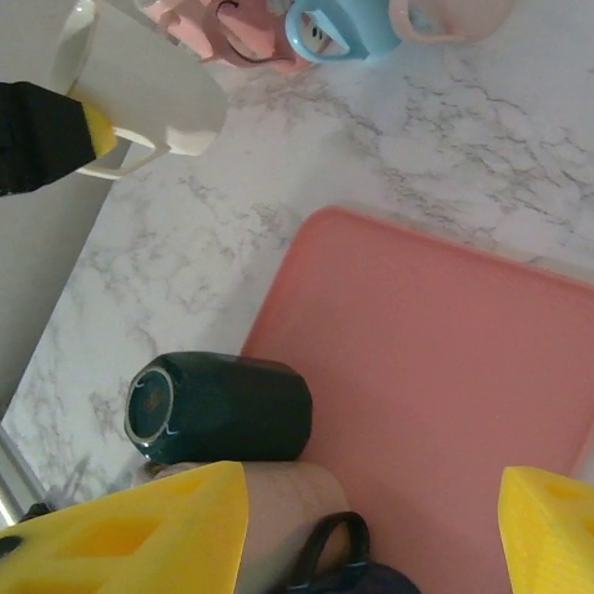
Is the pink tray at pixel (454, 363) on the gripper's line, within 2 inches? Yes or no?
no
quick one: wrist camera frame, up or down for the fingers to point at the mug at pixel (159, 95)
up
Approach-axis distance from fingertips to the mug at pixel (159, 95), please. A rough figure will do. Say it as you would aloud.
twelve inches
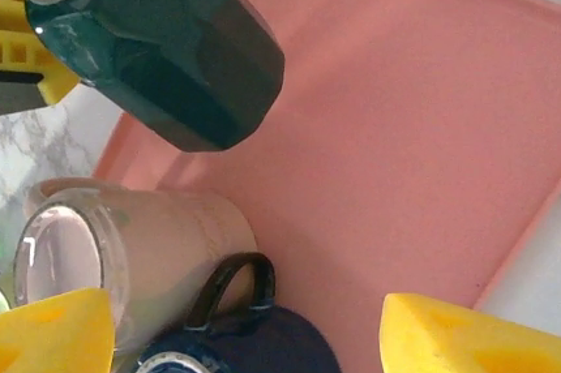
quick one: wrist camera frame, up or down for the fingers to point at the navy mug
down
Approach-axis distance from fingertips to the navy mug, please. A rough figure will do. Say it as you would aloud.
four inches
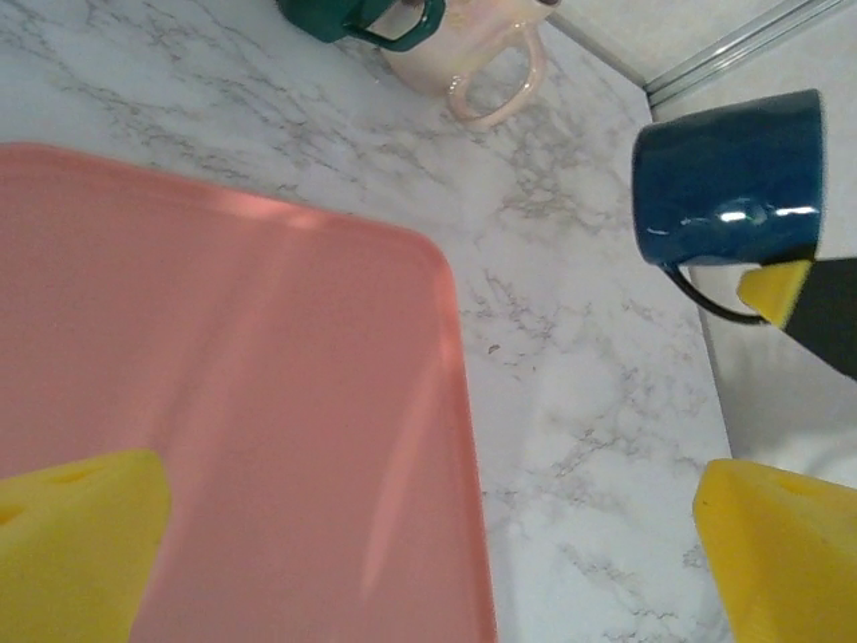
quick one: wrist camera frame, up or down for the fingers to point at the pale pink mug at pixel (477, 27)
up
Approach-axis distance from fingertips to the dark green glazed mug at pixel (328, 20), please. A rough figure will do. Say it as you would aloud.
thirteen inches
